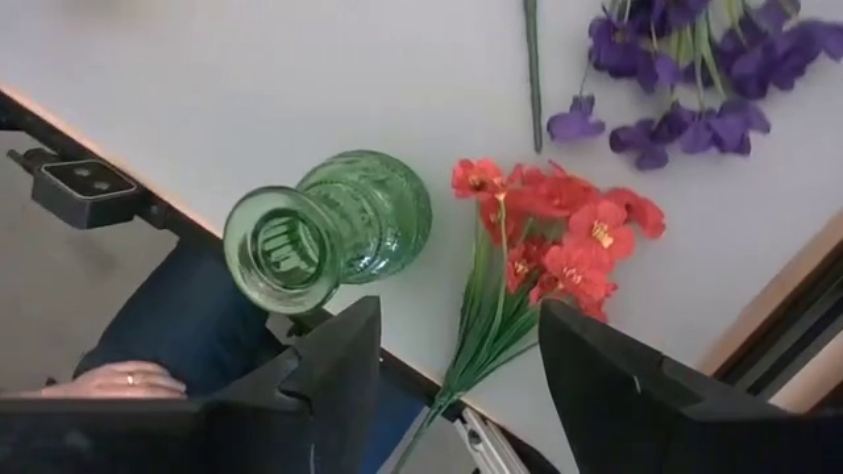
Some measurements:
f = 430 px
[request] Starting at the middle of the photo, does the path to the red flower sprig @ (560, 250) head towards or away from the left border?
[reply] Away from
[request] If you tore the picture into two strips with a vertical tear separating the green vase @ (329, 231) from the red flower sprig @ (560, 250), which strip would the red flower sprig @ (560, 250) be on, the right or left strip?
[reply] Right
